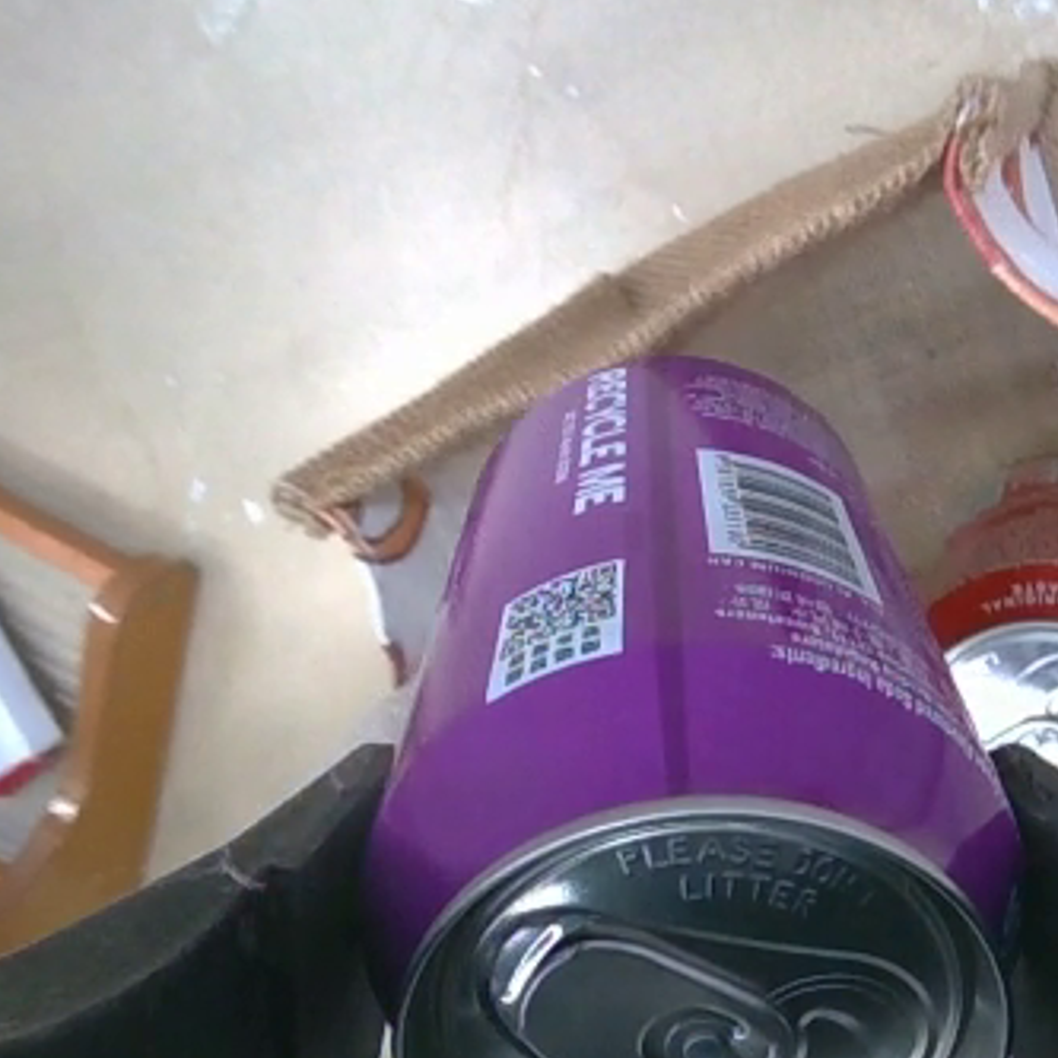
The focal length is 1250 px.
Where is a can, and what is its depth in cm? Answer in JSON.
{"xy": [694, 868], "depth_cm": 10.5}
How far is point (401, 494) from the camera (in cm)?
22.9
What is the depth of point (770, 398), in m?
0.18
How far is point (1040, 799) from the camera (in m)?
0.13
